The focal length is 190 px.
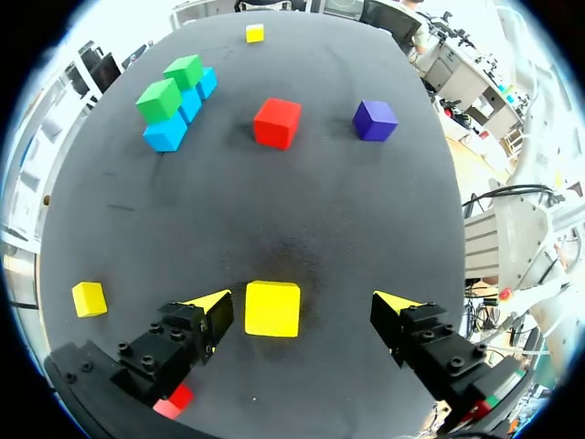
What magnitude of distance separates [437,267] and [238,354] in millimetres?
184

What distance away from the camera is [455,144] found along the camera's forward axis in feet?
4.02

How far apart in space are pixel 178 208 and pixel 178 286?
0.203 ft

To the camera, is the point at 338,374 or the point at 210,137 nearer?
the point at 338,374

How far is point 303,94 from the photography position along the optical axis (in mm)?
180

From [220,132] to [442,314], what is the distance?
211 mm

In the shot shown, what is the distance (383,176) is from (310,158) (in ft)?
0.22

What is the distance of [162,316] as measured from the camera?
60 millimetres

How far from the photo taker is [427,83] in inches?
41.76

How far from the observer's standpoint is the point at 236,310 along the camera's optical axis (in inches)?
4.71

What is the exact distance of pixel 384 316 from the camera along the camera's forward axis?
8.7cm

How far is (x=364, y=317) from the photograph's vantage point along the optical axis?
0.416ft

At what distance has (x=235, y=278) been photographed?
0.13m

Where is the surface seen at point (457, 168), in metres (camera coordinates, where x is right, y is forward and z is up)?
(1.265, 1.132, 0.444)

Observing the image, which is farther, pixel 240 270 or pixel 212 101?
pixel 212 101

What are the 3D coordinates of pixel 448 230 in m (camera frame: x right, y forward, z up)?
(0.151, 0.155, -0.007)

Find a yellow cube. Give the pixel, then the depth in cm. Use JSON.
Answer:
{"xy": [272, 308], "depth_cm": 9.5}
